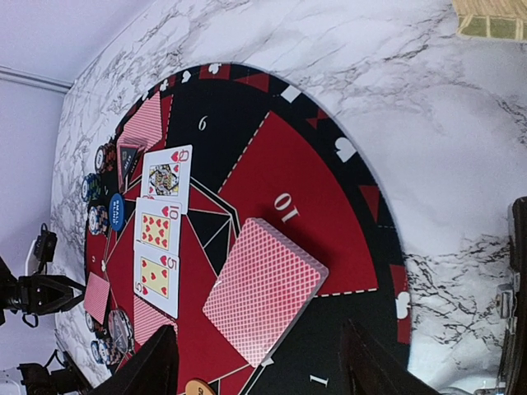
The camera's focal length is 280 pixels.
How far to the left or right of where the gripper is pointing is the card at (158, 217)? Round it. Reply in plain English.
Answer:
Best guess: 0.10 meters left.
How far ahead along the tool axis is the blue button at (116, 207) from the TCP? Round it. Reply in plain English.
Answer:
Approx. 0.23 meters.
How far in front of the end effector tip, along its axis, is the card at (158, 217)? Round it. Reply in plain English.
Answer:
Estimated 0.18 meters.
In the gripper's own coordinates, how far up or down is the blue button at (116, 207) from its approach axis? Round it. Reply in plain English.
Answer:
Shift 0.07 meters down.
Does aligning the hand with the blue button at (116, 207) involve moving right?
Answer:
nope
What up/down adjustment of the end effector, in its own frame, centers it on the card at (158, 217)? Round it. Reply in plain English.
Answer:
Move 0.05 meters down.
